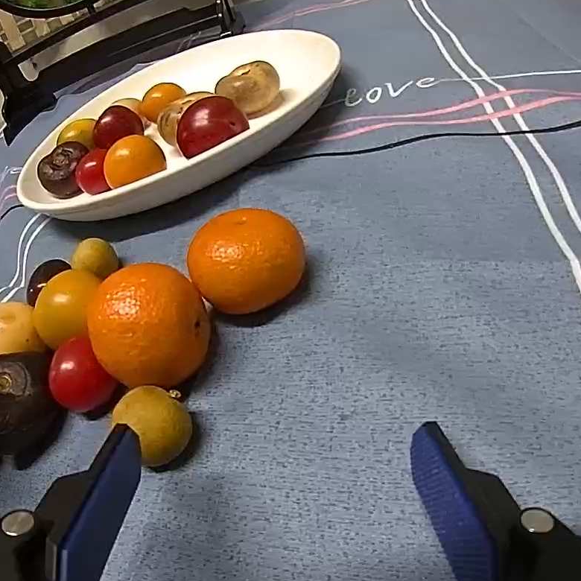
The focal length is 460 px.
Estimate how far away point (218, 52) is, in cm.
37.1
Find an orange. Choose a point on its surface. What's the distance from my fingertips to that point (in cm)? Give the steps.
Where the fingertips would meet: pixel (282, 438), depth ~ 12.9 cm
Orange: pixel (245, 261), depth ~ 15.8 cm
Ahead = object depth - fingertip depth = 15.8 - 12.9 = 2.9 cm
Right of the fingertips ~ -1.3 cm
Down from the fingertips ~ -5.4 cm
Total distance = sqrt(ahead**2 + right**2 + down**2) = sqrt(2.9**2 + (-1.3)**2 + (-5.4)**2) = 6.3 cm
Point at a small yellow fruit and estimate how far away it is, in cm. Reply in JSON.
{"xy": [158, 418], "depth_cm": 13.5}
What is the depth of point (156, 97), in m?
0.31
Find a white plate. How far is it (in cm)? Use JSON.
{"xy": [307, 59], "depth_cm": 30.5}
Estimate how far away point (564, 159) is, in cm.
18.0
